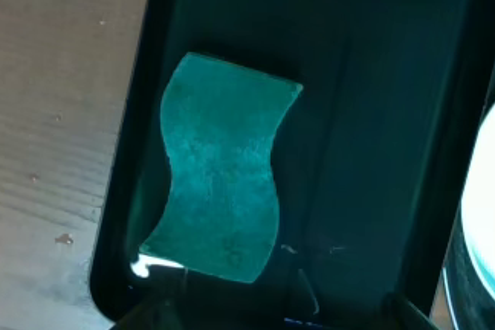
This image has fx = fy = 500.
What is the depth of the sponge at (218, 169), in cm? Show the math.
Actual span ≈ 11.4 cm
Edge pixels: (202, 273), (236, 65)
Apparent span = √((236 - 202)² + (273 - 65)²) = 211 px
Distance from the camera = focal length · actual span / apparent span = 500 · 11.4 / 211 = 27.0 cm
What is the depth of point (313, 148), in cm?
30.0
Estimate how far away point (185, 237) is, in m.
0.27
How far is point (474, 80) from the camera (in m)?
0.29
